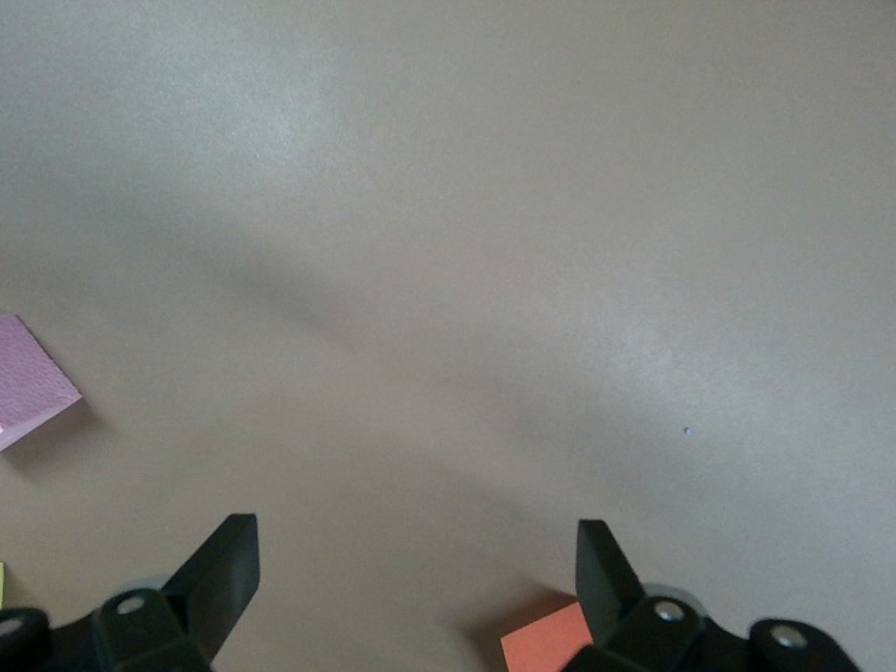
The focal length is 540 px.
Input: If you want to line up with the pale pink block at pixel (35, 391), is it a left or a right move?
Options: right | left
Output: left
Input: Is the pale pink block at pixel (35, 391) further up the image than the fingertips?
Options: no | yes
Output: yes
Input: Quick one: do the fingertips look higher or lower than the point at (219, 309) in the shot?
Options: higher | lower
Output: lower
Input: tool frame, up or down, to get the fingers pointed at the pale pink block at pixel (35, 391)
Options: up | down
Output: up
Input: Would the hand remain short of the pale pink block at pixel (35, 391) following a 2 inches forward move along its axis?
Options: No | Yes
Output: Yes
